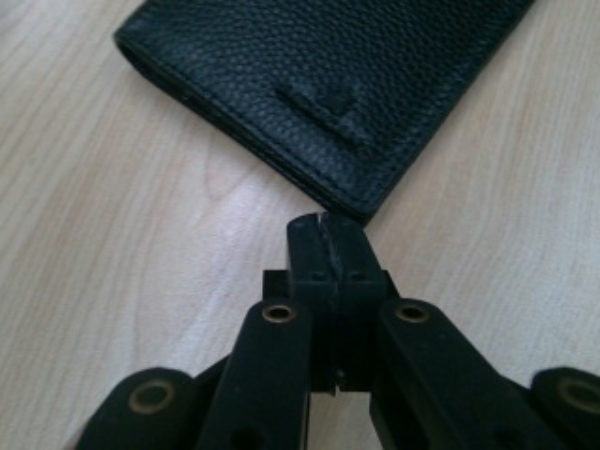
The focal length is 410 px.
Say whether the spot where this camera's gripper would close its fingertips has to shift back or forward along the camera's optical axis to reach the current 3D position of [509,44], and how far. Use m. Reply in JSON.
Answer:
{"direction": "forward", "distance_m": 0.024}

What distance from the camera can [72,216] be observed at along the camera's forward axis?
11.9cm

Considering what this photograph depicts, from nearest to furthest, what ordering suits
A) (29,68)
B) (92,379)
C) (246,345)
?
1. (246,345)
2. (92,379)
3. (29,68)

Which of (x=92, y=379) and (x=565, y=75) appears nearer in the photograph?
(x=92, y=379)

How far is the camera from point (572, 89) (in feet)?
0.44

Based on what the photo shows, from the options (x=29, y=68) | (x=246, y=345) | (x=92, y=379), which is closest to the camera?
(x=246, y=345)

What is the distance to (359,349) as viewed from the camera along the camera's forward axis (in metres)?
0.08

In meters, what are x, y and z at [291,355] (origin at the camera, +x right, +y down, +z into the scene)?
(-0.001, 0.020, 0.063)

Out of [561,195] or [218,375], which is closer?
[218,375]

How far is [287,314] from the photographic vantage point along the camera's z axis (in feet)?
0.25

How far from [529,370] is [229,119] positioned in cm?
10.7

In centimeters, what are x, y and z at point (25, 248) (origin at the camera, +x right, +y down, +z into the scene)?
(-8.2, 0.7, 11.7)

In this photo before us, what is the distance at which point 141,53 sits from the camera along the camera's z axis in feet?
0.38

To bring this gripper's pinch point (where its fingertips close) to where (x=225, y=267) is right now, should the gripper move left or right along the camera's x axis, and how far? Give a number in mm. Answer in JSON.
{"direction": "left", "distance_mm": 25}

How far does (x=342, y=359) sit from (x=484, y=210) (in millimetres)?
70

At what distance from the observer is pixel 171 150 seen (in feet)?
0.41

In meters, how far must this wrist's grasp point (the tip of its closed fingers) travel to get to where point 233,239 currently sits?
0.02

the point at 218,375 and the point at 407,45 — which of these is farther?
the point at 407,45

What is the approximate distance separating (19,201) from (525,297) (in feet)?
0.50

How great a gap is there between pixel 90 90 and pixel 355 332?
4.50 inches

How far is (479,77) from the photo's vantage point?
0.440 ft

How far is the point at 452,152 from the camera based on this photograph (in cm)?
12.8

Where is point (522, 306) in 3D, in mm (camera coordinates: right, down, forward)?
(62, 23, 117)

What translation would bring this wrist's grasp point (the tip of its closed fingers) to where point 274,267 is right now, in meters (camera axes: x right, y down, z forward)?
(-0.011, 0.005, 0.002)

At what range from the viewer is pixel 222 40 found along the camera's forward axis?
0.12 metres

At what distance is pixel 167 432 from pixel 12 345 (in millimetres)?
88

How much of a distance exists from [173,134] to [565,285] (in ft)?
0.41
